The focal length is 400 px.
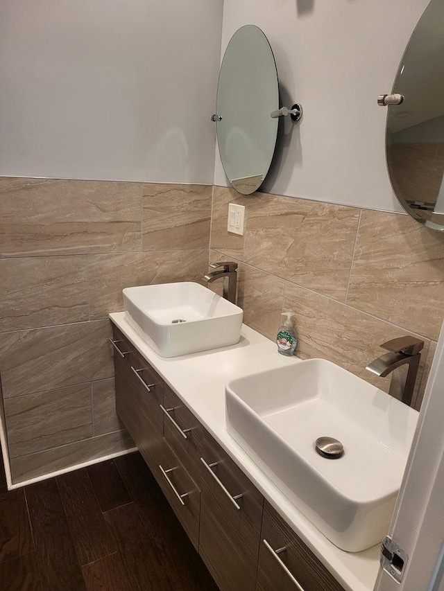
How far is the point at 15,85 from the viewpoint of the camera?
1.46 meters

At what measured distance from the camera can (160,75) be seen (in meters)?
1.70

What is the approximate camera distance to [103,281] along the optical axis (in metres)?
1.82

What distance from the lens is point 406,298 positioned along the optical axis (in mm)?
1126

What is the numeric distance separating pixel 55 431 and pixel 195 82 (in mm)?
1737

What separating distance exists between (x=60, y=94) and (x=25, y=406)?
133 centimetres

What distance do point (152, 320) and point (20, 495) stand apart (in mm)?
1125

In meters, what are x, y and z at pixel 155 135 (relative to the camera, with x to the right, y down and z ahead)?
(-0.29, -0.70, 1.76)

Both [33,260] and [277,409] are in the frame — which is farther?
[33,260]

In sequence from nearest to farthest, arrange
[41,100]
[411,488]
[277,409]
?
1. [411,488]
2. [277,409]
3. [41,100]

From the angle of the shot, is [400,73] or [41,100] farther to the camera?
[41,100]

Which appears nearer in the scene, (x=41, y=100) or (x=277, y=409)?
(x=277, y=409)

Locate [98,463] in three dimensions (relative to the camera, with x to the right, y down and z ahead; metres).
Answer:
(-0.64, 0.87, 2.07)

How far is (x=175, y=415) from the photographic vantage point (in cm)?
135

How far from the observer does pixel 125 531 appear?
1704 millimetres

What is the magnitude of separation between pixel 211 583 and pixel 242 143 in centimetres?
175

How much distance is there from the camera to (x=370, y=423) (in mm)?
1153

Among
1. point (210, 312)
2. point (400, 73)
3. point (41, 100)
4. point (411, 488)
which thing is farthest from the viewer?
point (210, 312)

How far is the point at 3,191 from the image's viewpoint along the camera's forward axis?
5.03 ft

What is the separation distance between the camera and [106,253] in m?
1.79

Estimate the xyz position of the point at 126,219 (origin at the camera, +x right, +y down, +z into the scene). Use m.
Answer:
(-0.43, -0.34, 1.80)

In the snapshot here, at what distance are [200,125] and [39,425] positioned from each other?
1576 mm

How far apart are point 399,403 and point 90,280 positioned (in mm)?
1323
